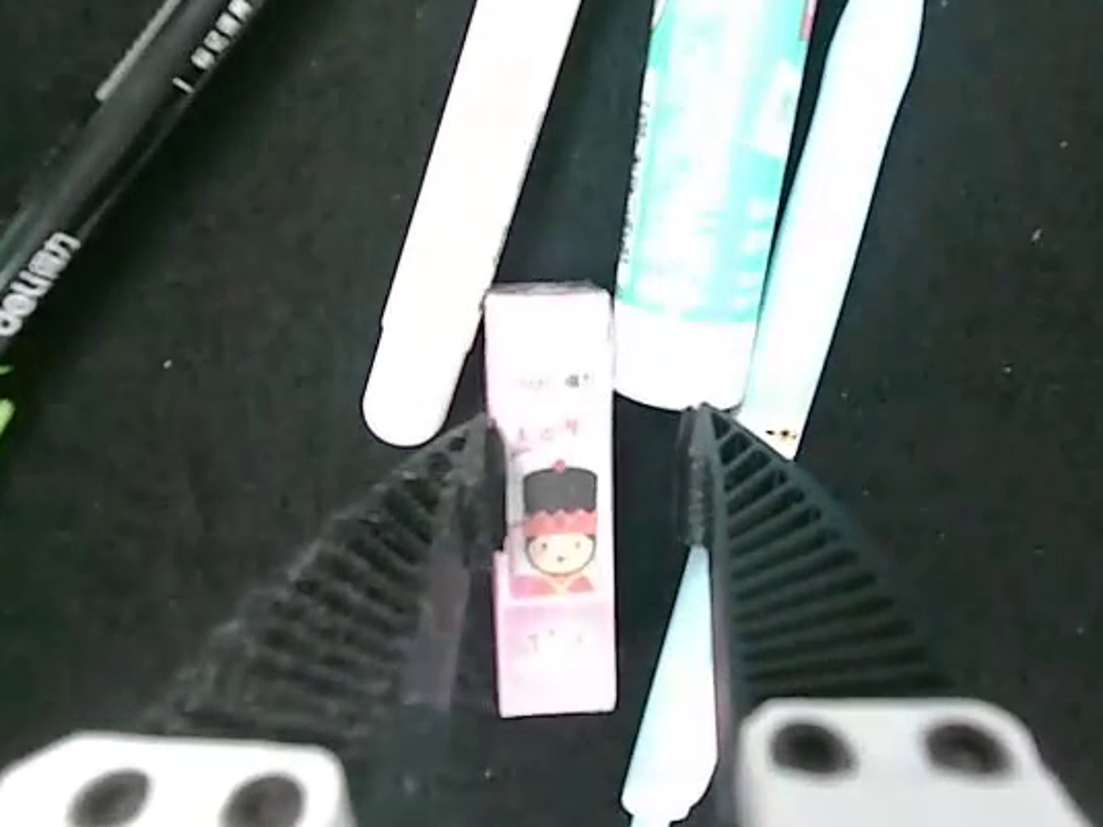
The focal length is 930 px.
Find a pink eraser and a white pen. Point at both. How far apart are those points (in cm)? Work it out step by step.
Pink eraser: at (549, 328), depth ≈ 12.6 cm
White pen: at (875, 44), depth ≈ 12.5 cm
Offset across the image ≈ 5.8 cm
Depth offset = 12.6 - 12.5 = 0.1 cm
Total distance = √(offset across the image² + depth offset²) = √(5.8² + 0.1²) = 5.8 cm
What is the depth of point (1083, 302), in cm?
13.9
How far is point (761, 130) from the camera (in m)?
0.119
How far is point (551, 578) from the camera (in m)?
0.129
